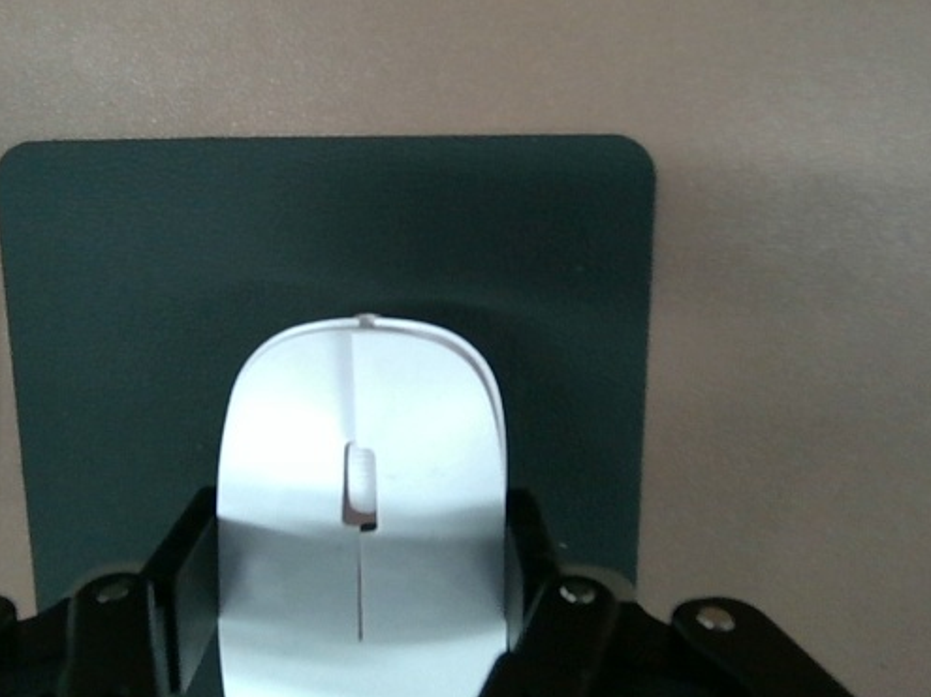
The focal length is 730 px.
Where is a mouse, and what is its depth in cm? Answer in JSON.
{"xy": [362, 453], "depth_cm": 14.3}
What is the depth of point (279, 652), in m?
0.145
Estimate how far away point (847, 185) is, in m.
0.177
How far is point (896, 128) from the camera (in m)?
0.175
